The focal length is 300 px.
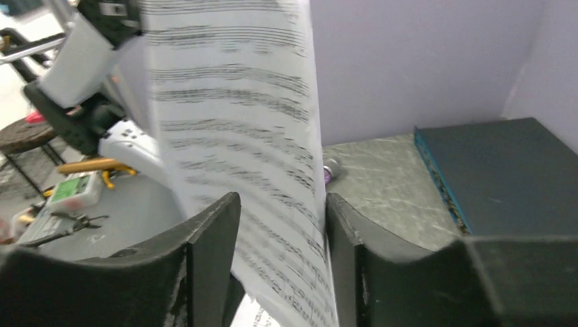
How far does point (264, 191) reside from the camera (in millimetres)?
167

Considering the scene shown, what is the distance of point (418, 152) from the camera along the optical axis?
75.9 centimetres

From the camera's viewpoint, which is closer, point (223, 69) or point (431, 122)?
point (223, 69)

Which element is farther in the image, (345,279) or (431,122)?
(431,122)

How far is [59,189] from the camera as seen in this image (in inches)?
30.52

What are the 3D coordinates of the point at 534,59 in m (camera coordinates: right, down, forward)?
(0.590, -0.252, 0.718)

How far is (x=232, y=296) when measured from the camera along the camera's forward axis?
529 millimetres

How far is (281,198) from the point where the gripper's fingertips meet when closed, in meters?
0.011

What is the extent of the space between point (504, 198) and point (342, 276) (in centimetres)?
60.8

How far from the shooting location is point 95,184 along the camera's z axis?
790 millimetres

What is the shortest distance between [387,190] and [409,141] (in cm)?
19.8

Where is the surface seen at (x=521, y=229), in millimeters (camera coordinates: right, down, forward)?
(395, 117, 509)

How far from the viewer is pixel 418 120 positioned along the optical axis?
83.1 centimetres

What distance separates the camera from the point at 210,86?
0.166 m

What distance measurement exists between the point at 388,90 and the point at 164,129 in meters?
0.680

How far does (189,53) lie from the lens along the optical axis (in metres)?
0.165

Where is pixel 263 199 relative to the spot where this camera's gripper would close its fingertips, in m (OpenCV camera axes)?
(-0.012, 0.003, 0.020)

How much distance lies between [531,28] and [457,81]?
191 mm

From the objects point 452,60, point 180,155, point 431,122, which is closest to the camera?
point 180,155

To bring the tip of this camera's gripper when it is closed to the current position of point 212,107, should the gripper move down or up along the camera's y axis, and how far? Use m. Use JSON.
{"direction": "up", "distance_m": 0.050}

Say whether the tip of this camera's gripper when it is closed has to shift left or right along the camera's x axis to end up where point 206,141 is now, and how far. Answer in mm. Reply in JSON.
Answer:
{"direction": "left", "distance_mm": 49}

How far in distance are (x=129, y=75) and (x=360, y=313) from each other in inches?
31.63

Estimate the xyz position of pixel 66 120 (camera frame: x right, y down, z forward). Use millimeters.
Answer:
(-349, -64, 448)

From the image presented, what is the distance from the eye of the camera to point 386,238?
0.086 meters

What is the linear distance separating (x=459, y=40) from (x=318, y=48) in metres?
0.340

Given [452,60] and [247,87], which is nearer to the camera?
[247,87]

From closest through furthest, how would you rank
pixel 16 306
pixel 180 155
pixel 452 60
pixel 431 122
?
1. pixel 16 306
2. pixel 180 155
3. pixel 452 60
4. pixel 431 122
